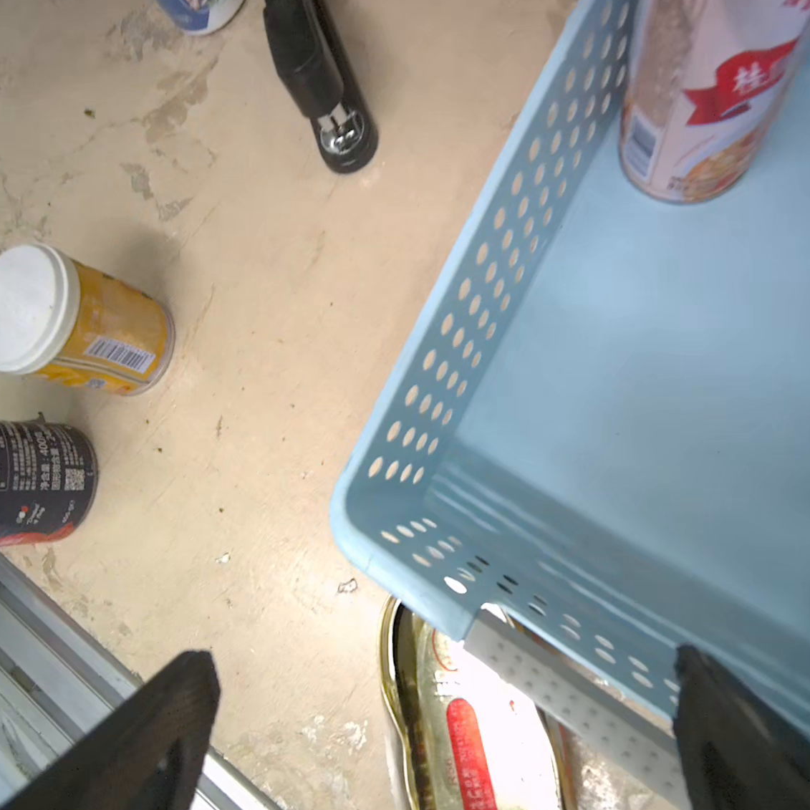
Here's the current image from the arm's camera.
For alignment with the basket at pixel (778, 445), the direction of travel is right.
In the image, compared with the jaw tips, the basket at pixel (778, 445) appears higher.
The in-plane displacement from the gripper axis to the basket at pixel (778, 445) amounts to 15.0 cm right and 2.3 cm down.
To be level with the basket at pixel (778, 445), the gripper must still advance 12.8 cm.
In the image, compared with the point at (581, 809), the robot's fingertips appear higher.
